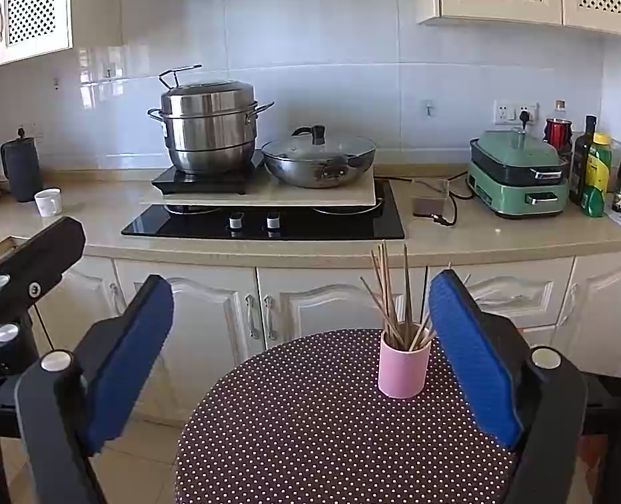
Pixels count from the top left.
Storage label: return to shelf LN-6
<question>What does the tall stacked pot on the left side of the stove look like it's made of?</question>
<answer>Shiny metal, likely stainless steel</answer>
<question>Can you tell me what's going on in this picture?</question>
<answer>A gripper with blue pads faces a kitchen, with a polka-dot table holding a pink cup of sticks in front of a counter with pots on a stove.</answer>
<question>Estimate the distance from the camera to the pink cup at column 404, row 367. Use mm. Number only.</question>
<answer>615</answer>
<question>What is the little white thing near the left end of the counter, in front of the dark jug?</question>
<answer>A small white cup</answer>
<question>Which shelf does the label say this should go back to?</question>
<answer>Shelf LN-6</answer>
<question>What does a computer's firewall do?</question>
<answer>It monitors network traffic and blocks connections that aren't allowed.</answer>
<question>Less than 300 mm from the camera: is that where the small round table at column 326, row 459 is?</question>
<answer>Nope.</answer>
